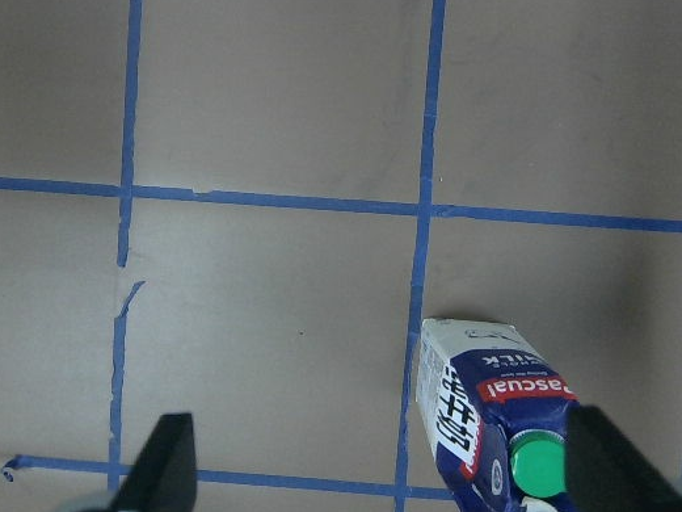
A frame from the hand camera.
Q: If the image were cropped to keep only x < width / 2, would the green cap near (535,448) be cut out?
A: yes
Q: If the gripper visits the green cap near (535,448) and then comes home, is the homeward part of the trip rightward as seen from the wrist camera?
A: no
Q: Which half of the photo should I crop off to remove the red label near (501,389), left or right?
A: right
